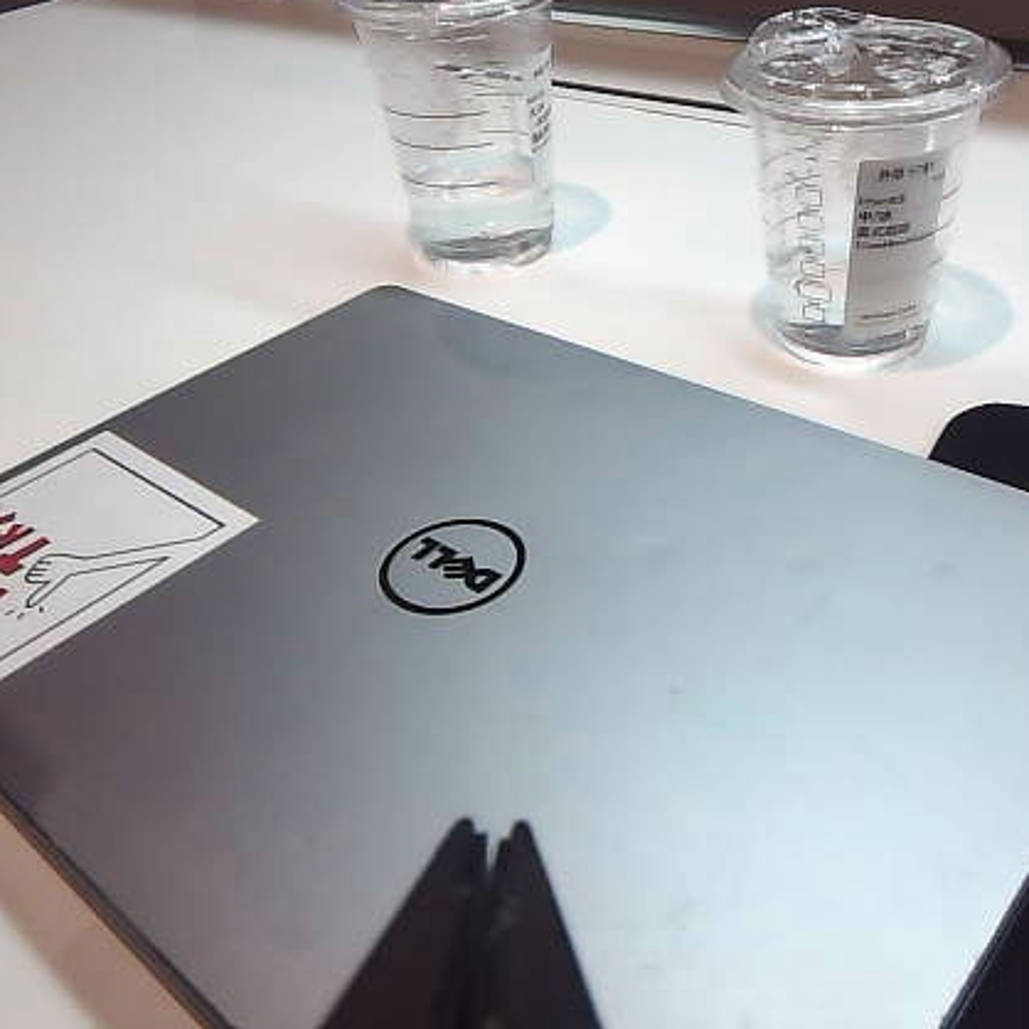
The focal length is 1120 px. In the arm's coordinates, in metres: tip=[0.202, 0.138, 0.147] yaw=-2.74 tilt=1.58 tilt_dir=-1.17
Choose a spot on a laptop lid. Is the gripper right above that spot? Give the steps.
Laptop lid: pixel (614, 688)
Going straight down, the gripper lands: below the picture
Error right in the picture ≈ 0.004 m
Error up in the picture ≈ 0.131 m
Picture right, in the arm's axes = (cos(yaw), sin(yaw)) = (cos(-2.74), sin(-2.74)) = (-0.920, -0.391)
Picture up, in the arm's axes = (-sin(yaw), cos(yaw)) = (0.391, -0.920)
Move = error right × picture right + error up × picture up = 0.004 × (-0.920, -0.391) + 0.131 × (0.391, -0.920) = (0.048, -0.122) m
New position = tip + move = (0.202, 0.138) + (0.048, -0.122) = (0.250, 0.016) m
Length of the move = √(0.048² + (-0.122)²) = 0.131 m
Lined up (within 0.02 m)? 0.131 ≥ 0.02, so no
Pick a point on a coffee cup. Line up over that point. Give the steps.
Coffee cup: pixel (459, 104)
Going straight down, the gripper lands: below the picture
Error right in the picture ≈ -0.060 m
Error up in the picture ≈ 0.403 m
Picture right, in the arm's axes = (cos(yaw), sin(yaw)) = (cos(-2.74), sin(-2.74)) = (-0.920, -0.391)
Picture up, in the arm's axes = (-sin(yaw), cos(yaw)) = (0.391, -0.920)
Move = error right × picture right + error up × picture up = -0.060 × (-0.920, -0.391) + 0.403 × (0.391, -0.920) = (0.213, -0.347) m
New position = tip + move = (0.202, 0.138) + (0.213, -0.347) = (0.415, -0.209) m
Length of the move = √(0.213² + (-0.347)²) = 0.407 m
Lined up to begin with (within 0.02 m)? 0.407 ≥ 0.02, so no
